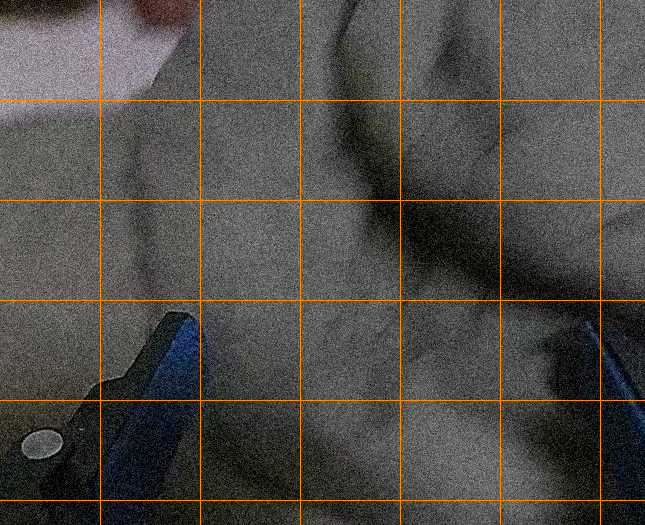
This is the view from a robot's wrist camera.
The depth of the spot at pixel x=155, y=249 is 148 mm.
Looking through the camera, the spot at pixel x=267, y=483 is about 126 mm away.
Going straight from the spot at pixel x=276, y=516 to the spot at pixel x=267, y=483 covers 8 mm.
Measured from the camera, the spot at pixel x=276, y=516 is 124 mm away.
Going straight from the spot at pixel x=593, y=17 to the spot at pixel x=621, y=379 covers 112 mm.
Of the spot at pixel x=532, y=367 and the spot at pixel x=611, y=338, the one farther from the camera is the spot at pixel x=532, y=367.
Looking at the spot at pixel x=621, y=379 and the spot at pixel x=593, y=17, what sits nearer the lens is the spot at pixel x=621, y=379.
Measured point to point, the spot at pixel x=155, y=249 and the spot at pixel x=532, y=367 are 94 mm apart.
